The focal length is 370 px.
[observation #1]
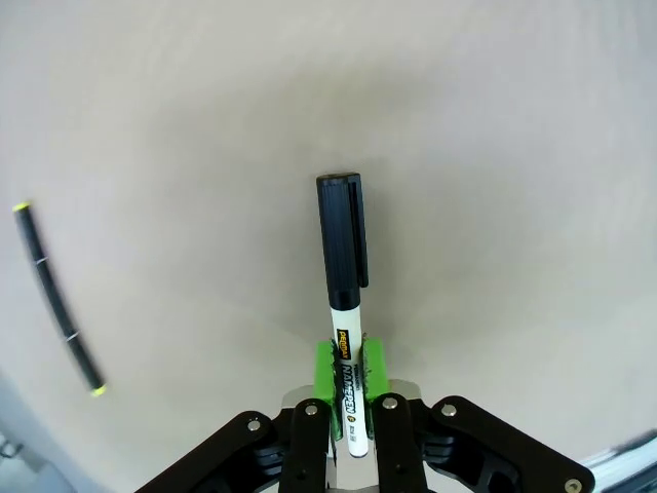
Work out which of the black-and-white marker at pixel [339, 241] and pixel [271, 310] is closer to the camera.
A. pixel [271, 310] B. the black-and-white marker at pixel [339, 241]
B
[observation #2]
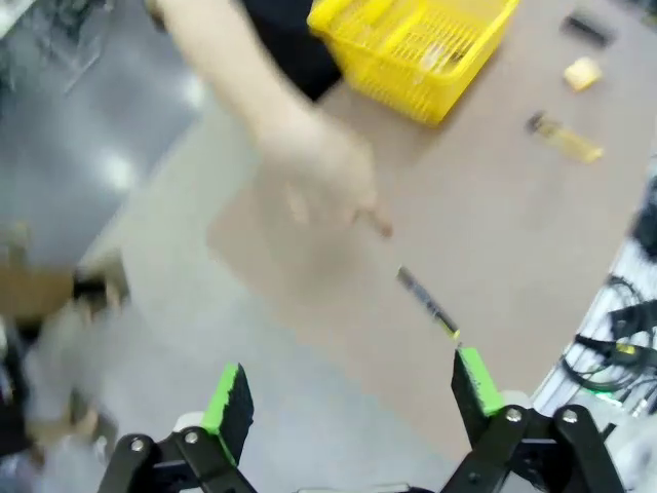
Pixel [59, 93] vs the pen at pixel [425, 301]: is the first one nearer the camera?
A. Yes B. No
B
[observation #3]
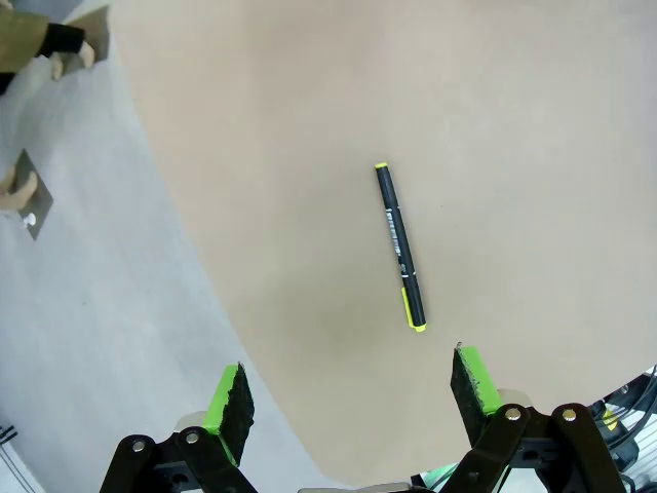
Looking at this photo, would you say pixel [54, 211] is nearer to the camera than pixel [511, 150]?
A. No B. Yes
A
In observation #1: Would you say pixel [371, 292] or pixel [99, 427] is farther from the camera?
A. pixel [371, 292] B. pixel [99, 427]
B
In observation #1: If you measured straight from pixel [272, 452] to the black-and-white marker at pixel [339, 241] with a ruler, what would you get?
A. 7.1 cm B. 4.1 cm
A
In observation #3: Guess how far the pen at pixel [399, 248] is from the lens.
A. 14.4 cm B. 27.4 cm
B
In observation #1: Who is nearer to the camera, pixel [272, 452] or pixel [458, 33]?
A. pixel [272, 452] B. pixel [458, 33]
A
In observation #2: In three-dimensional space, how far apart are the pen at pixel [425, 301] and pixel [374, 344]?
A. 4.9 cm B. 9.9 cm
B
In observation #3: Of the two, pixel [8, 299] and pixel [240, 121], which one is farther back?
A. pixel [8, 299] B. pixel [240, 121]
A
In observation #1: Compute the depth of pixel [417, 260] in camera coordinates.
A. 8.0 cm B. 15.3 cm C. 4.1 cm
B
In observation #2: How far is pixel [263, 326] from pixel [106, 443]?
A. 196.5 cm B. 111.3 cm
B
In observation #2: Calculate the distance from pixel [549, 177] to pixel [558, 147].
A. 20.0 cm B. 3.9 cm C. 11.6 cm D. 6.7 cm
D
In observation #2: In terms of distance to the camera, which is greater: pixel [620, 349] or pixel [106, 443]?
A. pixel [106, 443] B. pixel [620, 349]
A
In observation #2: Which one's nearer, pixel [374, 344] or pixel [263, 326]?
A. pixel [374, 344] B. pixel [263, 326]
A
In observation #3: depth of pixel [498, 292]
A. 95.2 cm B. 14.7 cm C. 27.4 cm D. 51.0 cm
C
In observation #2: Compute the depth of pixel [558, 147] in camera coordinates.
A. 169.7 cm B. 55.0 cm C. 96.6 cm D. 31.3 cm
B
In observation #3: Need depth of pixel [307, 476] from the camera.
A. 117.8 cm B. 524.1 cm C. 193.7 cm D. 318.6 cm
A
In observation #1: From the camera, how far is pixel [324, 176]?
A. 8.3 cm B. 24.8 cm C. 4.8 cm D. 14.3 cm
D
